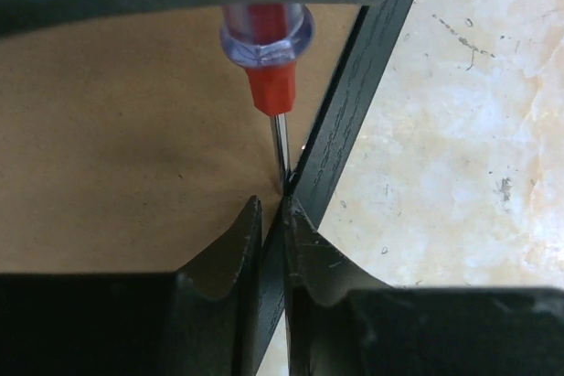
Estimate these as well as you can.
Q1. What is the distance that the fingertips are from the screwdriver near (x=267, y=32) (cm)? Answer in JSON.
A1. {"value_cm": 8.1}

